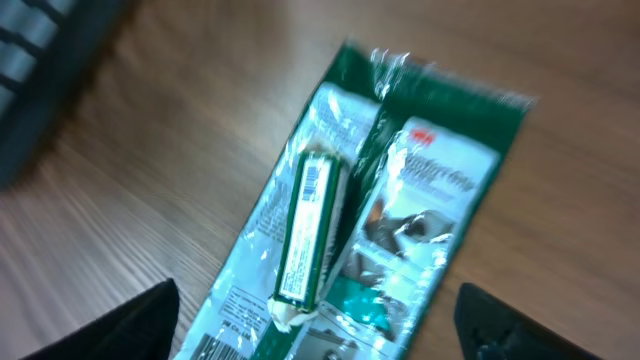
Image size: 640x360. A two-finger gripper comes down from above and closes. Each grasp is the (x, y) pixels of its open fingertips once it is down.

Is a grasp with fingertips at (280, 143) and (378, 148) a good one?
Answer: No

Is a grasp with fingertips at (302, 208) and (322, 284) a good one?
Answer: No

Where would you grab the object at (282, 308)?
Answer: [[277, 237], [350, 254]]

